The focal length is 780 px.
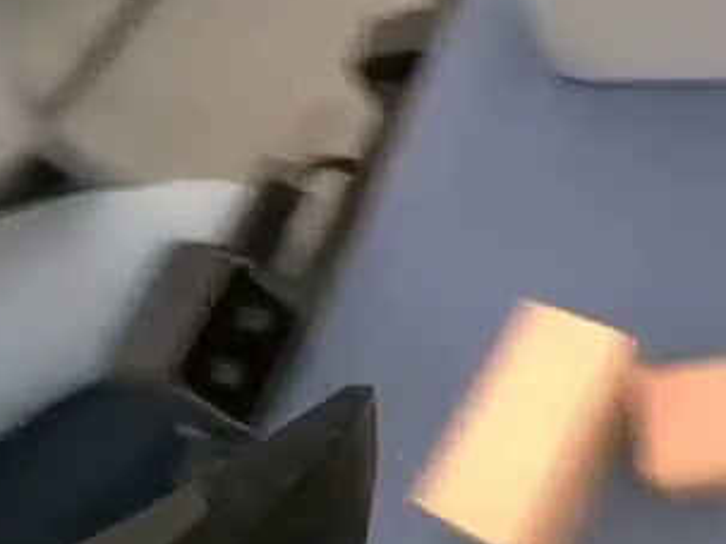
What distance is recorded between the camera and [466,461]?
182 millimetres

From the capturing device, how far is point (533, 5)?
0.807 ft

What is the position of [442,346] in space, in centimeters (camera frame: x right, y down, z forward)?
(2.5, 2.3, 23.8)

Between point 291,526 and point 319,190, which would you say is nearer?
point 291,526

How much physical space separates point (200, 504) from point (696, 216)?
193 millimetres

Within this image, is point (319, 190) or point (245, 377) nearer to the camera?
point (245, 377)

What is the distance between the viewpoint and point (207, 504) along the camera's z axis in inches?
2.81

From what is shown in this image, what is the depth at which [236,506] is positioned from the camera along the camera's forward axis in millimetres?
70

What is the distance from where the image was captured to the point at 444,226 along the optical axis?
0.862 feet

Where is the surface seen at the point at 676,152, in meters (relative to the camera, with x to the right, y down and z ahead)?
(0.101, -0.039, 0.238)

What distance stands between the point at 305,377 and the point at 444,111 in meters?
0.114

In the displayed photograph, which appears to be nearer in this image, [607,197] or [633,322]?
[633,322]

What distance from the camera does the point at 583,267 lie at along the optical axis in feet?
0.756

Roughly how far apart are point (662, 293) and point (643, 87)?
8.4cm

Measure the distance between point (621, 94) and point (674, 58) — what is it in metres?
0.025

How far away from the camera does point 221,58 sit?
2.016 m

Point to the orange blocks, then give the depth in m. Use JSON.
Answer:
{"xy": [528, 444], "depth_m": 0.178}

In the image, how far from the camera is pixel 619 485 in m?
0.190
